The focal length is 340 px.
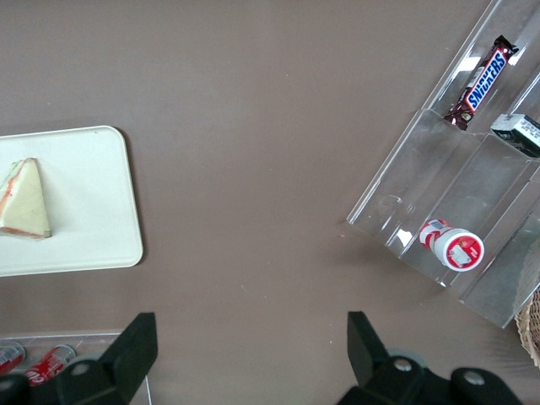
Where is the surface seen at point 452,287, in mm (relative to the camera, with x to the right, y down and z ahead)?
(313, 154, 594)

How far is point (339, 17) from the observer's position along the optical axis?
54.1 centimetres

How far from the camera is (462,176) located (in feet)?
1.855

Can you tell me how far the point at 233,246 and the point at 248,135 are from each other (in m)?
0.204

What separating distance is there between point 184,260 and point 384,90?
18.26 inches

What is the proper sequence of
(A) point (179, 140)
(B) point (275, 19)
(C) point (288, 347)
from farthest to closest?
(C) point (288, 347) → (A) point (179, 140) → (B) point (275, 19)

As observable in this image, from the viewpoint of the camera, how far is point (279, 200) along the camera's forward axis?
59.8cm

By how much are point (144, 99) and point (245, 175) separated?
21.8 centimetres

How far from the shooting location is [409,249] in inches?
23.16

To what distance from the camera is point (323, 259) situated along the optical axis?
2.006ft

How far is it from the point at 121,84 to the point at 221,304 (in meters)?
0.435

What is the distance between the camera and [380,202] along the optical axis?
58.6 cm

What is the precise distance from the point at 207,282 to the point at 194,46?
0.418 metres

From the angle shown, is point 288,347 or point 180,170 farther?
point 288,347

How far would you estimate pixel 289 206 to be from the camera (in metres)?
0.599

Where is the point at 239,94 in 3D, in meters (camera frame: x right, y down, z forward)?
(-0.061, -0.179, 0.570)

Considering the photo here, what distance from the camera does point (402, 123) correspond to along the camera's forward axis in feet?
1.842

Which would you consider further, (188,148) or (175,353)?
(175,353)

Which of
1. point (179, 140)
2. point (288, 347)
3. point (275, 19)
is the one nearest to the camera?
point (275, 19)

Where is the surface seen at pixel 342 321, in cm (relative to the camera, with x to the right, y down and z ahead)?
(12.7, 22.9, 63.0)

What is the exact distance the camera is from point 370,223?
23.37 inches

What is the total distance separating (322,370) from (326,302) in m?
0.142

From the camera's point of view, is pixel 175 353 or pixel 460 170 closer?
pixel 460 170
